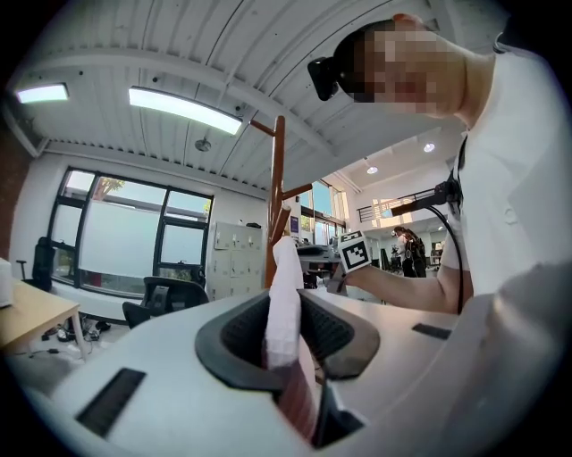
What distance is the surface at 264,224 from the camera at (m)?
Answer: About 3.45 m
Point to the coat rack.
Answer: 277,196
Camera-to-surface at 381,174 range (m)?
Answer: About 4.74 m
